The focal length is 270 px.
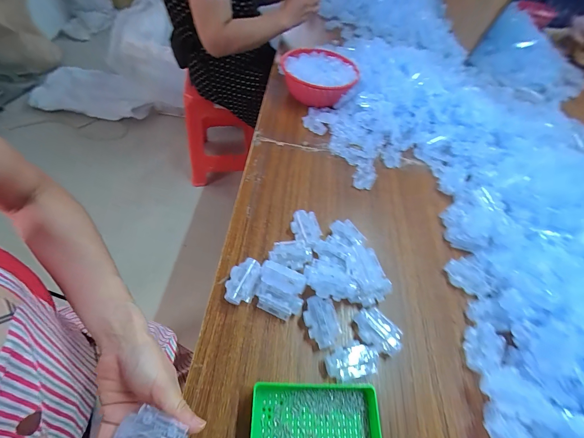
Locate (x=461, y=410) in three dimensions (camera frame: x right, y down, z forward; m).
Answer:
(0.226, 0.254, 0.356)

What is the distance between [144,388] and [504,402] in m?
0.416

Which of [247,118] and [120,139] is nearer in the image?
[247,118]

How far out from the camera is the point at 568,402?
1.083 ft

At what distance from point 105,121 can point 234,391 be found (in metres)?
1.647

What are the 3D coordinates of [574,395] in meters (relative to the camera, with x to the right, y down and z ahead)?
(0.350, 0.219, 0.331)

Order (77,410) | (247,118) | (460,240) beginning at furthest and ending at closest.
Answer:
(247,118), (460,240), (77,410)

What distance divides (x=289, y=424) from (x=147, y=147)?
139.9 centimetres

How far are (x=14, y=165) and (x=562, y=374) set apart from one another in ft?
2.269

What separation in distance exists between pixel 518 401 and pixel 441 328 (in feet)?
0.364

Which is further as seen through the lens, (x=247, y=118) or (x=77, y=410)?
(x=247, y=118)

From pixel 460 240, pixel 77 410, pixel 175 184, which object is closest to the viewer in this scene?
pixel 77 410

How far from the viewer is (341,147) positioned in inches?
23.69

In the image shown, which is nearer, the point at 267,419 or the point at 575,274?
the point at 267,419

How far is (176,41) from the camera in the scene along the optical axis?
0.867 m

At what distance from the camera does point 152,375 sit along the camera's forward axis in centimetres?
26.2

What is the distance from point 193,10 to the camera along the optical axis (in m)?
0.717

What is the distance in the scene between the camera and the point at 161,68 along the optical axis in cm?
122.5

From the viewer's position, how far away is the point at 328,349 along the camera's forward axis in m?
0.382

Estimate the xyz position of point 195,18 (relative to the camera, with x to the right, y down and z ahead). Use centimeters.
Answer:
(-26.1, -54.4, 72.7)

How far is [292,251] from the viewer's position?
0.438 m

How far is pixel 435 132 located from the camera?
64.1cm

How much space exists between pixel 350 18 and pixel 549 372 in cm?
125.6
